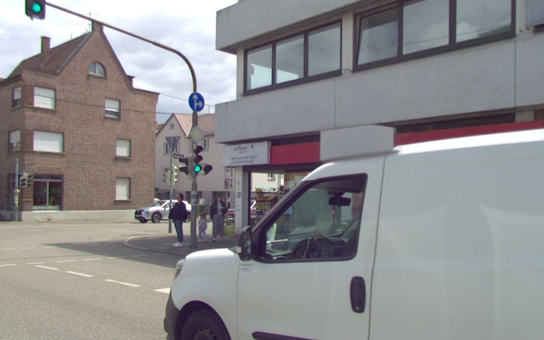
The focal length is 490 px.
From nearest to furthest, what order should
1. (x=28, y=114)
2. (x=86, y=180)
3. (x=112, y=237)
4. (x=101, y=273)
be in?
(x=101, y=273)
(x=112, y=237)
(x=28, y=114)
(x=86, y=180)

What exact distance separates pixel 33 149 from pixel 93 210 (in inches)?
235

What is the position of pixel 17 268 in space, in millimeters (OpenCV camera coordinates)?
(-5536, 2065, 10409)

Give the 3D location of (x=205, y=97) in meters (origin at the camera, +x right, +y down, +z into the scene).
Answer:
(-2.13, -2.17, 15.24)

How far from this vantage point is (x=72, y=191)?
35.0 m

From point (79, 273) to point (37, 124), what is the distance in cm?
2673

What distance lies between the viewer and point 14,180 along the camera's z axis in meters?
38.4

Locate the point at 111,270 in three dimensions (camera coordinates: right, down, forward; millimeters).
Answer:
(-3493, 2093, 10386)

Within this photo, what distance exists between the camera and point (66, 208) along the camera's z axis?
3457cm

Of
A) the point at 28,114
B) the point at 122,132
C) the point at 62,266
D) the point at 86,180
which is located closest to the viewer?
the point at 62,266

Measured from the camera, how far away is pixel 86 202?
35.7 meters

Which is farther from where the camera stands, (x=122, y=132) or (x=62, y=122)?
(x=122, y=132)

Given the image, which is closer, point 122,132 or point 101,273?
point 101,273

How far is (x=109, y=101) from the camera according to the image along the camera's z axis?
37.6 meters

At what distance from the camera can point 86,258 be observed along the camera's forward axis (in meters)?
12.7

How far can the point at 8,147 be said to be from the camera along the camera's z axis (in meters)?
34.4

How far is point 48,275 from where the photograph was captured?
31.0 feet

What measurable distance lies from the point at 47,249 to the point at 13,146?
23323 millimetres

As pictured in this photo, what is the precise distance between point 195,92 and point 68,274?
7.10m

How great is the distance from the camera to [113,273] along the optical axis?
9998 millimetres

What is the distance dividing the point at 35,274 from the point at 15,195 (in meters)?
27.6

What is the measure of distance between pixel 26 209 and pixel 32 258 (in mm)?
22315

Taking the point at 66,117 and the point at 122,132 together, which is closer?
the point at 66,117
